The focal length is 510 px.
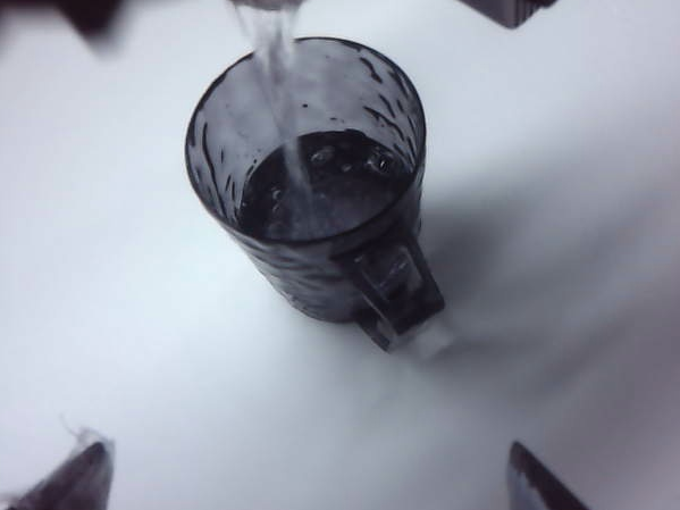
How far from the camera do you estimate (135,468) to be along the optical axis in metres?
0.227

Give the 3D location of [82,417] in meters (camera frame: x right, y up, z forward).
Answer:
(-0.117, -0.074, 0.238)

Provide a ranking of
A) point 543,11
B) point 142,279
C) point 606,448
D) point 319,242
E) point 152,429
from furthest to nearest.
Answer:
point 543,11 → point 142,279 → point 152,429 → point 606,448 → point 319,242

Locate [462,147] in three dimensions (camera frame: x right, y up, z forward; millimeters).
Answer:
(63, 56, 265)

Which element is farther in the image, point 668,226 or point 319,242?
point 668,226

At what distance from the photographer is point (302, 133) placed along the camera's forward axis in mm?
219

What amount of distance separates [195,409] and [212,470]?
27mm

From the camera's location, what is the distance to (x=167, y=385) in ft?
0.783

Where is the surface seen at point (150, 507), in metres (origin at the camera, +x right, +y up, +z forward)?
(-0.080, -0.106, 0.220)

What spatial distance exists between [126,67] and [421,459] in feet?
0.899

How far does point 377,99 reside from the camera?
0.624 feet

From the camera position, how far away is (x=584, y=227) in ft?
0.791

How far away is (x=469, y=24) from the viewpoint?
0.294m

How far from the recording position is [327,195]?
0.787ft

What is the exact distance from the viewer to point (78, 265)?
268 mm

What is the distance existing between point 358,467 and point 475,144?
16.6 cm

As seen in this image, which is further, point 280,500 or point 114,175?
point 114,175

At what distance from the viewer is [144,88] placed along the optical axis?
0.306 metres

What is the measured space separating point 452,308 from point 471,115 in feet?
0.349

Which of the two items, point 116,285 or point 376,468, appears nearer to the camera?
point 376,468

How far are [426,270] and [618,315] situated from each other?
0.119 m

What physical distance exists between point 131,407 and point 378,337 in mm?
117

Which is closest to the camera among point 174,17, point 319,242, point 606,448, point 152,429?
point 319,242
